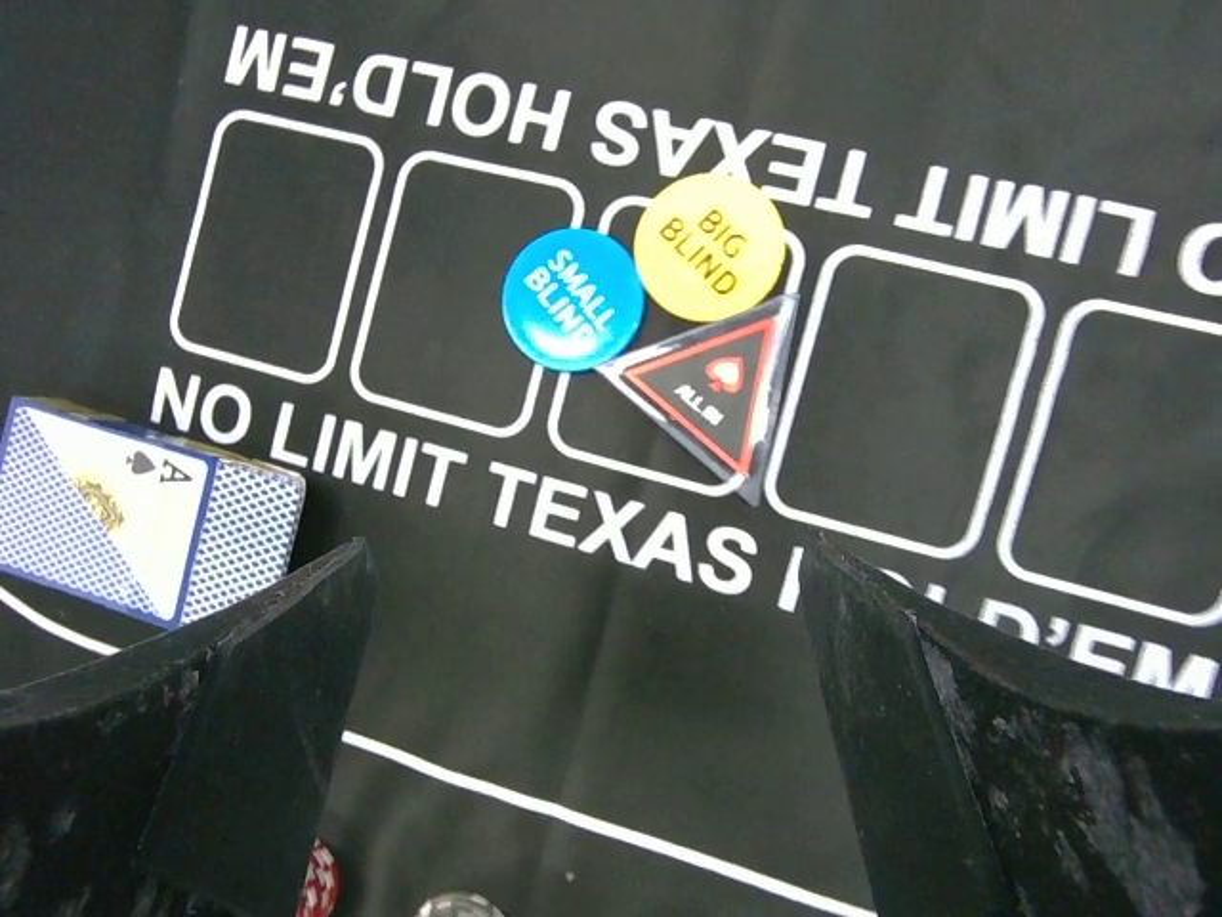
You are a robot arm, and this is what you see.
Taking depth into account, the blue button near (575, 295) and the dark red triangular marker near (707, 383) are 0.056 meters apart.
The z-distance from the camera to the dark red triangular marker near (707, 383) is 0.253 meters.
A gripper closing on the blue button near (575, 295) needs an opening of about 0.050 meters.
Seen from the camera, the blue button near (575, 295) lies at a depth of 0.262 meters.
